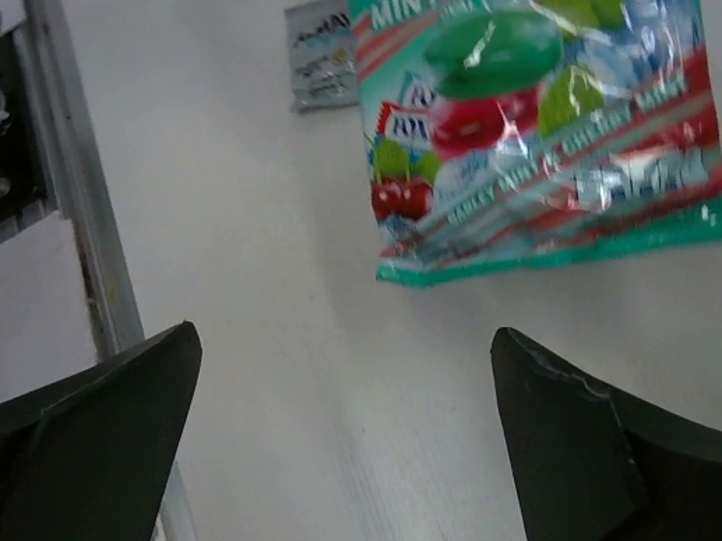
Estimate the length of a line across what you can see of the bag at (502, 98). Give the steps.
True span ≈ 12.3 cm
Edge pixels: (362, 113), (708, 77)
Span in pixels = √((708 - 362)² + (113 - 77)²) = 348 px
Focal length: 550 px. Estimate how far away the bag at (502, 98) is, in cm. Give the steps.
Distance from the camera = focal length · true span / span in pixels = 550 · 12.3 / 348 = 19.4 cm
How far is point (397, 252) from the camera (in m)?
0.231
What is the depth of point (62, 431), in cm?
8.4
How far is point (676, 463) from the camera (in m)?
0.063
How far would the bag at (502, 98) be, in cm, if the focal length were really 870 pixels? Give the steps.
Distance from the camera = focal length · true span / span in pixels = 870 · 12.3 / 348 = 30.8 cm
